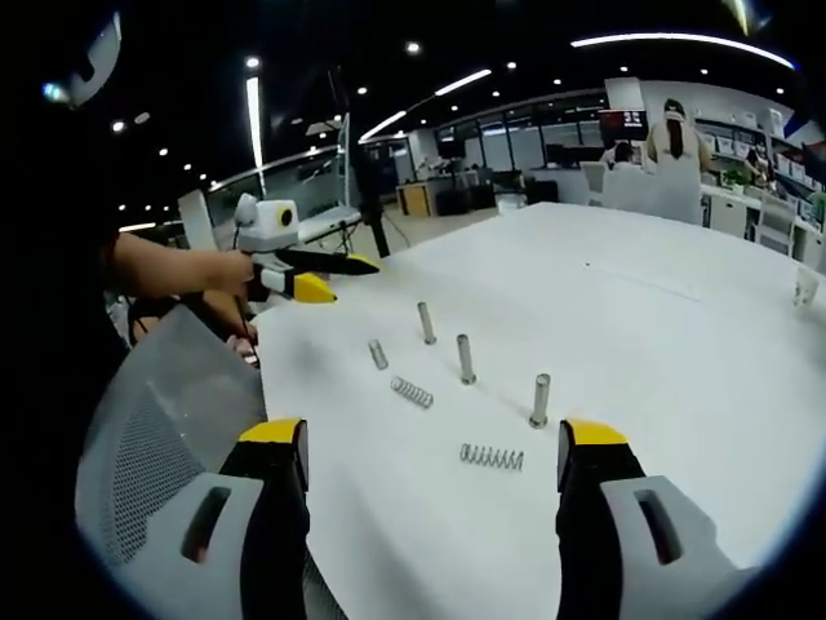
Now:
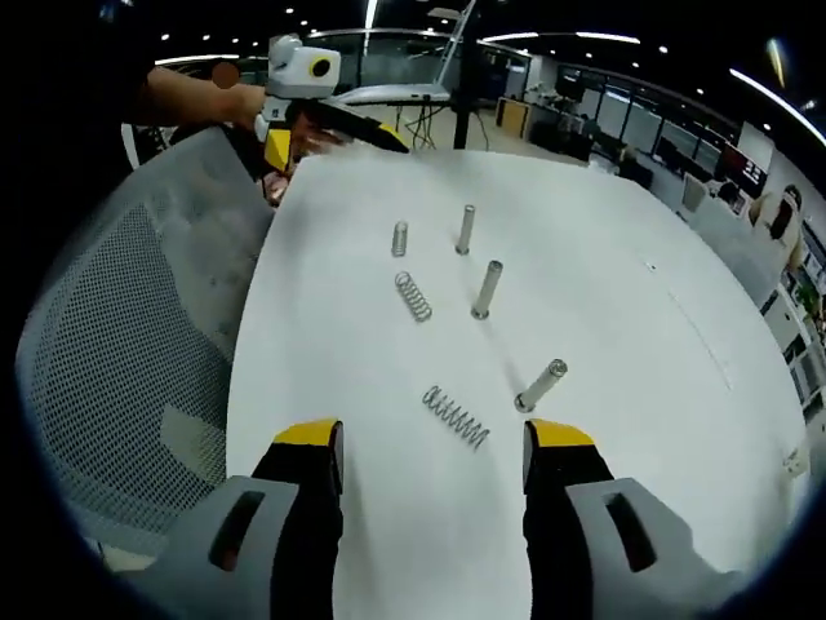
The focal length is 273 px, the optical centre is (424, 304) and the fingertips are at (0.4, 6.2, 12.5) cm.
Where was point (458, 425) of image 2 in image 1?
[497, 462]
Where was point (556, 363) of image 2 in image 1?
[540, 377]
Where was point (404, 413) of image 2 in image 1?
[449, 475]
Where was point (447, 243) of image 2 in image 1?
[416, 340]
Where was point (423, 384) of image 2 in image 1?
[455, 448]
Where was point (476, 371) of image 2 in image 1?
[489, 419]
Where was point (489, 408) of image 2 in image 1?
[513, 438]
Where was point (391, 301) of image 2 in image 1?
[396, 404]
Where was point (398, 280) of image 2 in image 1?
[393, 386]
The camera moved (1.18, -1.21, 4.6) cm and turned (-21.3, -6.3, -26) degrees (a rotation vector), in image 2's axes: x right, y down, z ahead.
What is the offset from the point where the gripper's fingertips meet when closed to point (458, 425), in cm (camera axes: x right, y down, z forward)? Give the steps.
Same point in image 1: (497, 462)
Lens distortion: too large to triangulate
Depth ≈ 17.3 cm
Right of the camera ≈ 2.3 cm
Down from the camera ≈ 8.3 cm
From the fingertips = (right, down, depth) - fingertips = (2.3, 8.3, 17.3) - (0.4, 6.2, 12.5) = (1.9, 2.1, 4.8) cm
Between the fingers? no
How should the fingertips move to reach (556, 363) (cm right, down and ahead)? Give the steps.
Same point in image 1: (540, 377)
Lens distortion: too large to triangulate
Depth ≈ 14.7 cm
Right of the camera ≈ 7.9 cm
Down from the camera ≈ 3.5 cm
From the fingertips = (right, down, depth) - fingertips = (7.9, 3.5, 14.7) - (0.4, 6.2, 12.5) = (7.5, -2.7, 2.2) cm
Between the fingers? no
